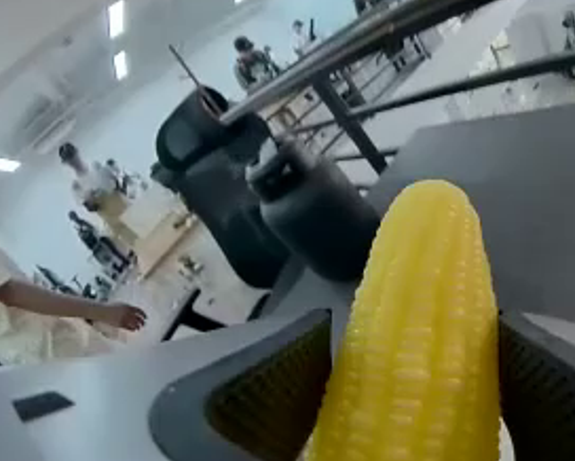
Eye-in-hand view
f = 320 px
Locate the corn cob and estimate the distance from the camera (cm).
(x=398, y=432), 8.2 cm

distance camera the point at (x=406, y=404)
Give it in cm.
8.4 cm.

